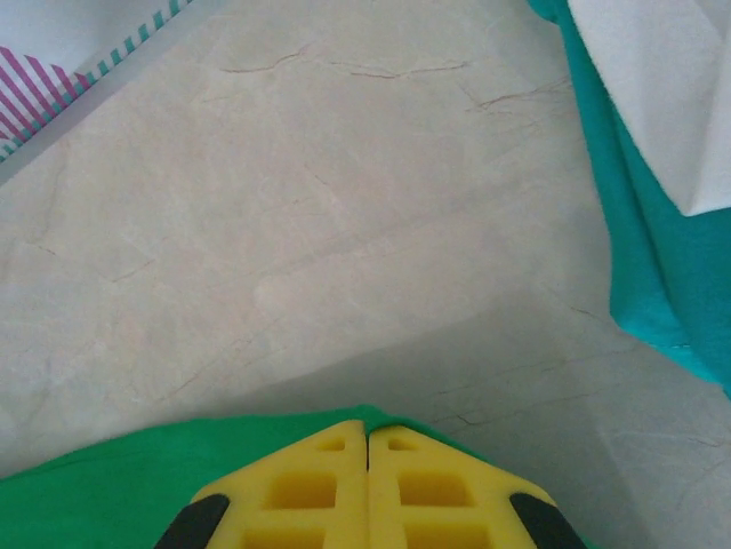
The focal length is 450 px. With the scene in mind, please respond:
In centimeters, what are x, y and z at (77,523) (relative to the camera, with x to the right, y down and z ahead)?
(-16.6, 14.5, 26.1)

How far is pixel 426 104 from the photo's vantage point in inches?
6.15

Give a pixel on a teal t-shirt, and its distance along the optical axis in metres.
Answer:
(651, 263), 0.106 metres

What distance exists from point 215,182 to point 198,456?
13.5cm

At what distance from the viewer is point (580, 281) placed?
13.8 cm

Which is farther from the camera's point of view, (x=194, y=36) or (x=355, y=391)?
(x=194, y=36)

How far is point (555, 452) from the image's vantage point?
14.5cm

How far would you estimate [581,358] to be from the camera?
13.9cm

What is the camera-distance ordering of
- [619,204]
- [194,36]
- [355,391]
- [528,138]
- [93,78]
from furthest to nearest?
1. [93,78]
2. [194,36]
3. [355,391]
4. [528,138]
5. [619,204]

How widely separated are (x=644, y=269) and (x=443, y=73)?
0.091 m

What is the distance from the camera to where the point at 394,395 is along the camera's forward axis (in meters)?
0.170

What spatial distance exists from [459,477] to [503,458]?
96 mm

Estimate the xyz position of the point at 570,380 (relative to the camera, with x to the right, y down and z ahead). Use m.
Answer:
(0.067, 0.033, 0.141)

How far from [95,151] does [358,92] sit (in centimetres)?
16.1

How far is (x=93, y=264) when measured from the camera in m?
0.249

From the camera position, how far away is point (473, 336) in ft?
0.508

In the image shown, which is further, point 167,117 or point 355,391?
point 167,117

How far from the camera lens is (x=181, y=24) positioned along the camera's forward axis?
210 millimetres
